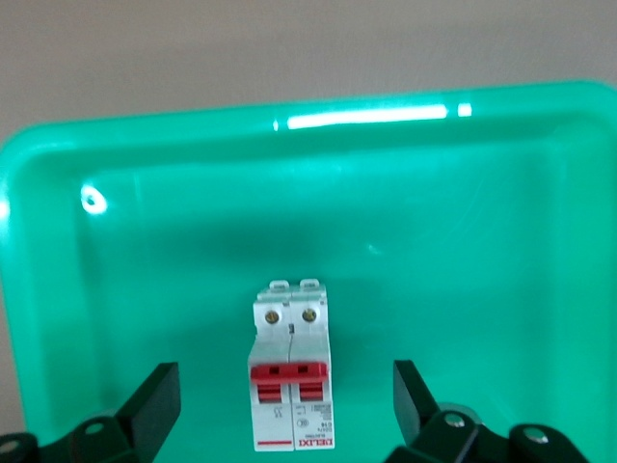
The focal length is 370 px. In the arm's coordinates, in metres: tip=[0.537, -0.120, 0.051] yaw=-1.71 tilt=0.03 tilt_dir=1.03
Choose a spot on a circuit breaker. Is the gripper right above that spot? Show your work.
Circuit breaker: pixel (290, 365)
Spot straight below the gripper: (286, 368)
Offset right in the image ≈ 0.002 m
Offset up in the image ≈ 0.005 m
Image right, in the arm's axes = (cos(yaw), sin(yaw)) = (cos(-1.71), sin(-1.71)) = (-0.139, -0.990)
Image up, in the arm's axes = (-sin(yaw), cos(yaw)) = (0.990, -0.139)
Move = offset right · image right + offset up · image up = 0.002 · (-0.139, -0.990) + 0.005 · (0.990, -0.139) = (0.005, -0.003) m
Target = tip + move = (0.537, -0.120) + (0.005, -0.003) = (0.542, -0.123) m
Distance to move = √(0.005² + (-0.003)²) = 0.006 m
Lined up (within 0.02 m)? 0.006 < 0.02, so yes
